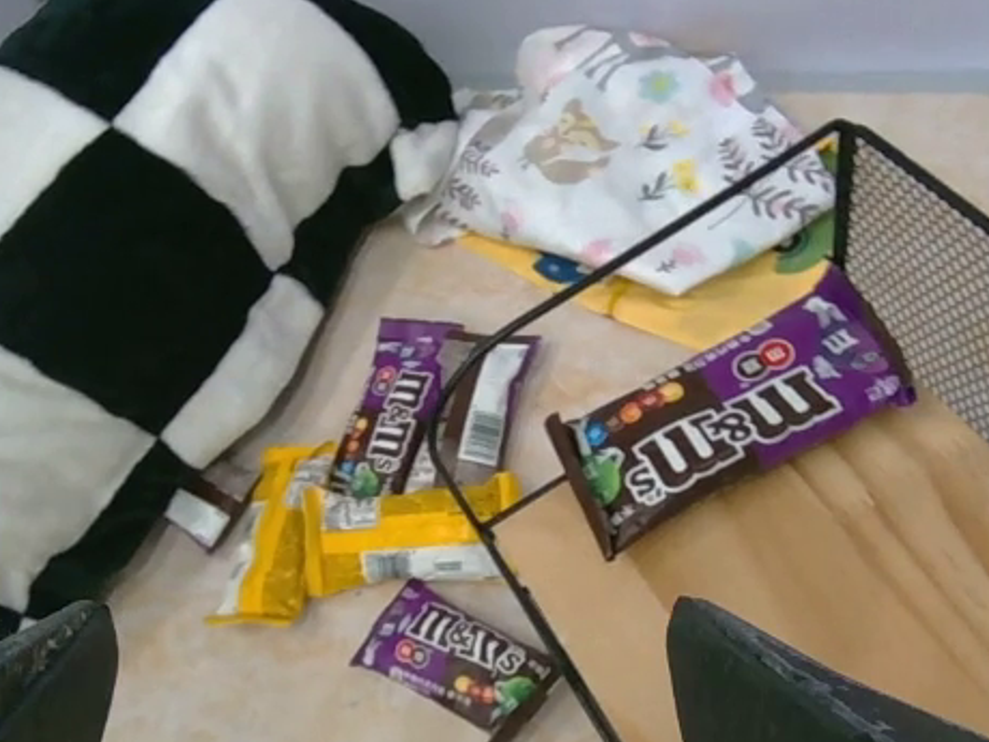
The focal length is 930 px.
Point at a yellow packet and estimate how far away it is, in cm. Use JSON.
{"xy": [265, 588], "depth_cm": 54.9}
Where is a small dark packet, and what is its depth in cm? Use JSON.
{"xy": [811, 373], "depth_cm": 30.9}
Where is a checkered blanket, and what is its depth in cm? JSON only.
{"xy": [37, 332], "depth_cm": 54.2}
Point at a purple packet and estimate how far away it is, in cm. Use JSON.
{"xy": [379, 439], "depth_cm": 58.5}
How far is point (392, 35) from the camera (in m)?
0.612
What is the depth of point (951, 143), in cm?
54.6
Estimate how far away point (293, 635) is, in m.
0.562
